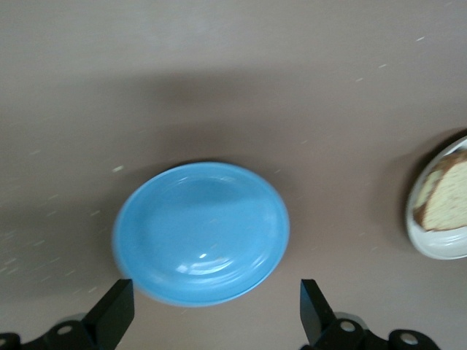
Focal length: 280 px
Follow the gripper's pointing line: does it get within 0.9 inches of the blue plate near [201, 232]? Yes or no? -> No
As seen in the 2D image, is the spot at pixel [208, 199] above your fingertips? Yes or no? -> Yes
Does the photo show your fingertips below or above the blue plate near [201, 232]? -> Below
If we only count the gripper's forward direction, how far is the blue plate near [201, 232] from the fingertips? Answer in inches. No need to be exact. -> Approx. 7 inches
